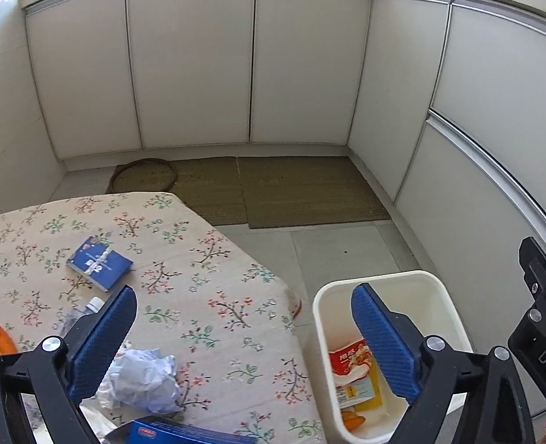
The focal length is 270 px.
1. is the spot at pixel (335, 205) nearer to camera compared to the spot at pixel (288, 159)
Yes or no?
Yes
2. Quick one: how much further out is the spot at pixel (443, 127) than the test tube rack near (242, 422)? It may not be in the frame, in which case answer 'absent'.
absent
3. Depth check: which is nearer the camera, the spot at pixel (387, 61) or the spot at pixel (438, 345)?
The spot at pixel (438, 345)
